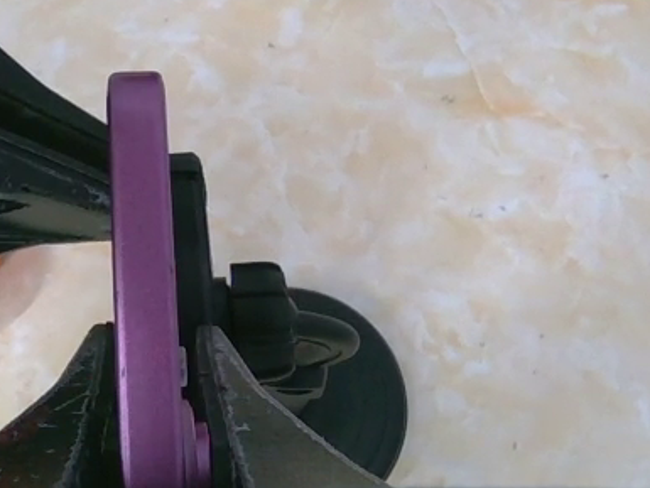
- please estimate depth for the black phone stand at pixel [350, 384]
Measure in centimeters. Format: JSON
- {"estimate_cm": 35.2}
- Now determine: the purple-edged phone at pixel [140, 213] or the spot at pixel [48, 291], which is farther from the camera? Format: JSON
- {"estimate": "spot at pixel [48, 291]"}
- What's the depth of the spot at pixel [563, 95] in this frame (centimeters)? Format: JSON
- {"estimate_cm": 41.4}
